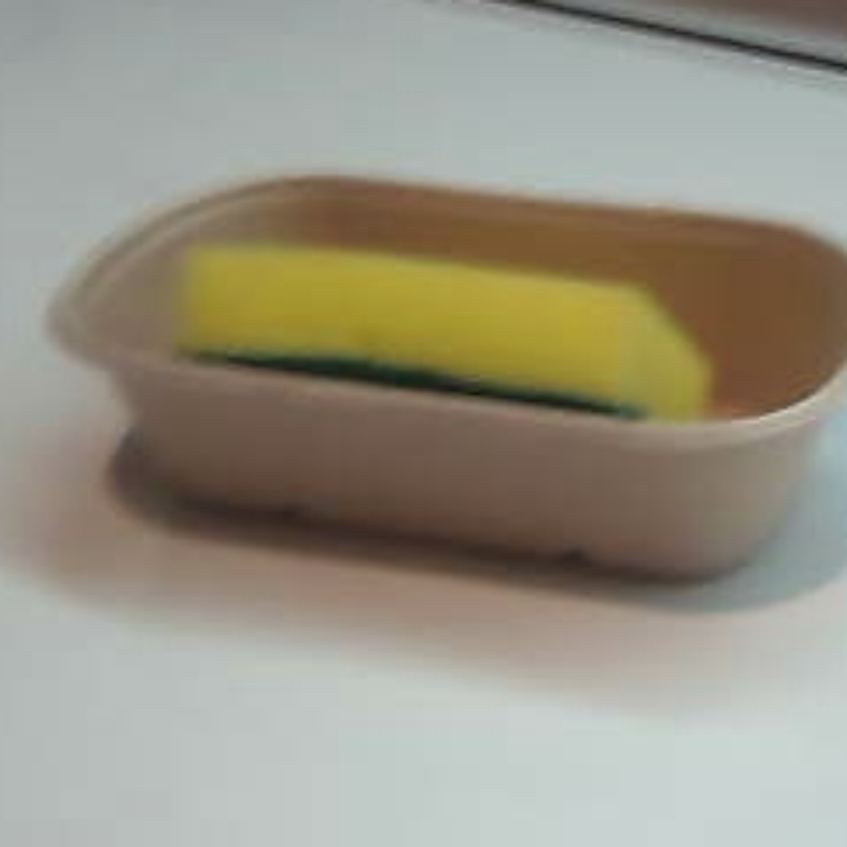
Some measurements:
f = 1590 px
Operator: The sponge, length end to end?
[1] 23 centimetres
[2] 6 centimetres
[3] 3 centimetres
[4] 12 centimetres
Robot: [4]
